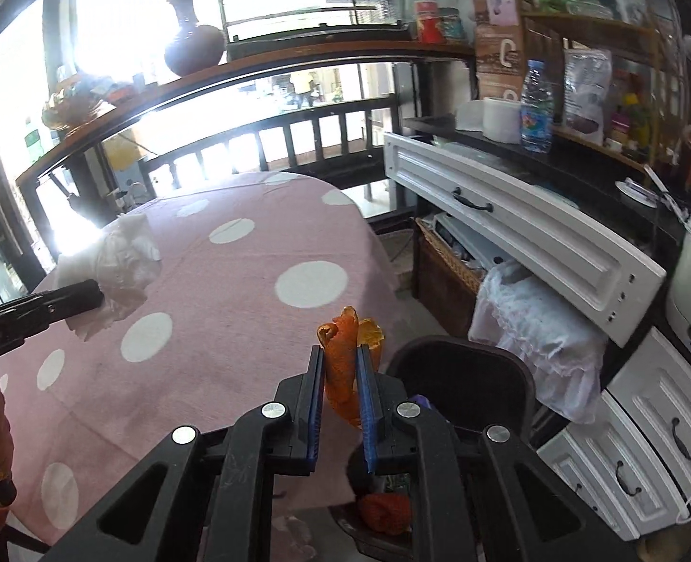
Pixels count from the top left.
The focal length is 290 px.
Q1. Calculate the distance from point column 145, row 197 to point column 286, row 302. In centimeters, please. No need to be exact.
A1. I'd say 114 centimeters.

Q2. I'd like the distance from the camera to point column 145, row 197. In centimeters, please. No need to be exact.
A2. Depth: 99 centimeters.

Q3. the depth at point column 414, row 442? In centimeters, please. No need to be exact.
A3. Depth: 7 centimeters.

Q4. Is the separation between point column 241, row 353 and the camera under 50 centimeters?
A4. yes

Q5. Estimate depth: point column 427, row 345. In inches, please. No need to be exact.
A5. Around 16 inches.

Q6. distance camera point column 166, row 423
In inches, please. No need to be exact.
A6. It's roughly 7 inches from the lens.

